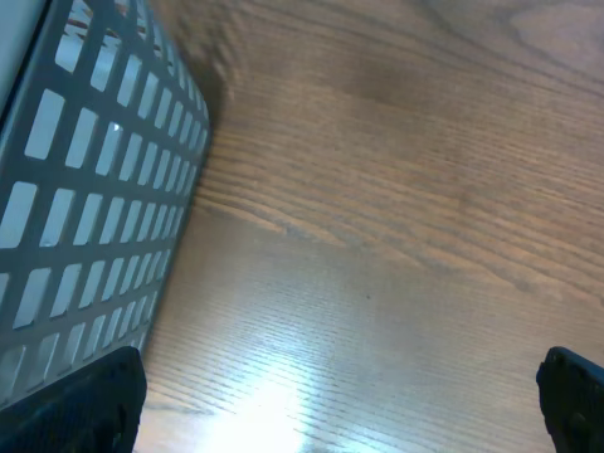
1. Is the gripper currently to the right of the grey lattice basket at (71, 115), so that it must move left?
Yes
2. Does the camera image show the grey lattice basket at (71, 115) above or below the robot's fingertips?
Above
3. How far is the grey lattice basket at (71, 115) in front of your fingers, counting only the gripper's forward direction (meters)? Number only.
0.103
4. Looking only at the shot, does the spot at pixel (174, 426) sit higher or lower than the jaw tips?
Lower
